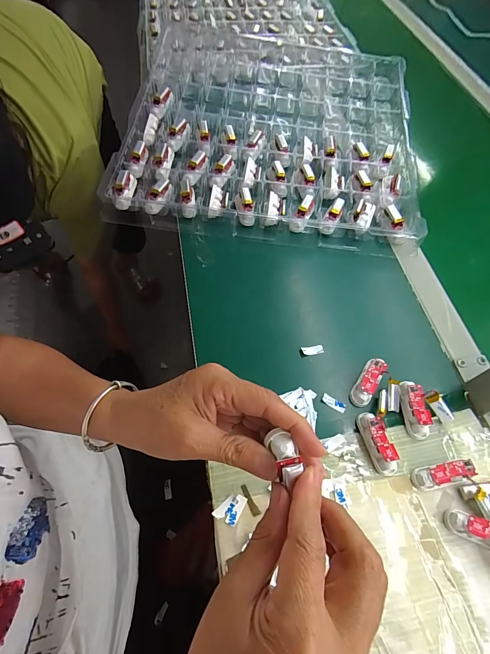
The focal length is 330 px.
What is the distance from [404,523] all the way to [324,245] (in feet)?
1.166

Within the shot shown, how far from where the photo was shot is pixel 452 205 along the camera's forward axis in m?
0.847

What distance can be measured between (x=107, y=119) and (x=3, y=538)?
107.8cm

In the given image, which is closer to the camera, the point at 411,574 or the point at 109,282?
the point at 411,574

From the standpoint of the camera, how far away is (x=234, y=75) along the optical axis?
68.7 centimetres

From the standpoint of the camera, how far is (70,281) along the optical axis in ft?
4.584

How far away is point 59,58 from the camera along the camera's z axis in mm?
718

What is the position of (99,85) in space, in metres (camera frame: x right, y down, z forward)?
(-0.401, -0.650, 0.938)

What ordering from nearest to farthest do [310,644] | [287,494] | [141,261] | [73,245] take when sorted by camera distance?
[310,644] < [287,494] < [73,245] < [141,261]

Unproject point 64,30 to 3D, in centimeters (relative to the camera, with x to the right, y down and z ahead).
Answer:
(-43.1, -69.4, 82.2)

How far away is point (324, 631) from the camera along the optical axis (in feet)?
0.442

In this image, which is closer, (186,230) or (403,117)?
(186,230)

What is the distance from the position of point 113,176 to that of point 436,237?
2.561 ft

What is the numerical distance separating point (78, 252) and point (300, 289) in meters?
0.695

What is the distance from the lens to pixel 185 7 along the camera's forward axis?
33.36 inches

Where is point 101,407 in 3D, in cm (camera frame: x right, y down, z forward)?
(-10.9, 6.3, 23.9)

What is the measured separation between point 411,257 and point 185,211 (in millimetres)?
328

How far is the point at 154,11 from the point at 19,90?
0.436m

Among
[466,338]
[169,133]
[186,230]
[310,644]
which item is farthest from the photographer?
[169,133]

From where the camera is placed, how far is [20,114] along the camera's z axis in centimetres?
58.2

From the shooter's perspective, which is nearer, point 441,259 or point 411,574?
point 411,574

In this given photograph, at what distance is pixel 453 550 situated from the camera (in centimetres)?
29.7

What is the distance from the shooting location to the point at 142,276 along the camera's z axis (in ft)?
4.244
